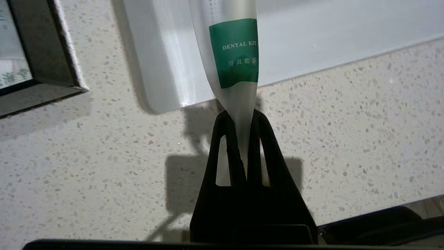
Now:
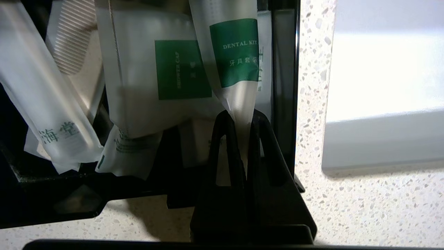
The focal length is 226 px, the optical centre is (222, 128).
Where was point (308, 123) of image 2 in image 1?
[108, 60]
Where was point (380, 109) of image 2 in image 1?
[270, 81]
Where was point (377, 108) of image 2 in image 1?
[267, 80]
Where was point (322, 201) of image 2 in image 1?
[150, 141]
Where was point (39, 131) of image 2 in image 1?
out of view
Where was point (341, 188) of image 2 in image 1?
[165, 122]
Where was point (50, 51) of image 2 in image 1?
out of view
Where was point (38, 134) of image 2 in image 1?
out of view
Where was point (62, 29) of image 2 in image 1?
out of view
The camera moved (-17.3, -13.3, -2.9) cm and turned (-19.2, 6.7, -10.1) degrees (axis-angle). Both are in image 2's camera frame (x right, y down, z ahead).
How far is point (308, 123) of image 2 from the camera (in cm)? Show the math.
Same point in image 1: (108, 60)
Lens distortion: small
With the camera's turn undone = (108, 60) rotated by (19.2, -6.7, 10.1) degrees = (69, -75)
Disparity in x = 69 - 308 = -239 px
Pixels from centre = 69 - 222 = -153 px
Depth = (focal length × move right - pixels from centre × move ahead) / disparity = (226 × (-17.3) - (-153) × (-2.9)) / (-239) = (-3909.8 - 443.7) / (-239) = -4353.5 / (-239) = 18.2 cm
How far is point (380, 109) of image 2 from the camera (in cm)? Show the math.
Same point in image 1: (270, 81)
Lens distortion: small
With the camera's turn undone = (270, 81) rotated by (19.2, -6.7, 10.1) degrees = (263, 3)
Disparity in x = 263 - 380 = -117 px
Pixels from centre = 263 - 222 = 41 px
Depth = (focal length × move right - pixels from centre × move ahead) / disparity = (226 × (-17.3) - 41 × (-2.9)) / (-117) = (-3909.8 - (-118.9)) / (-117) = -3790.9 / (-117) = 32.4 cm
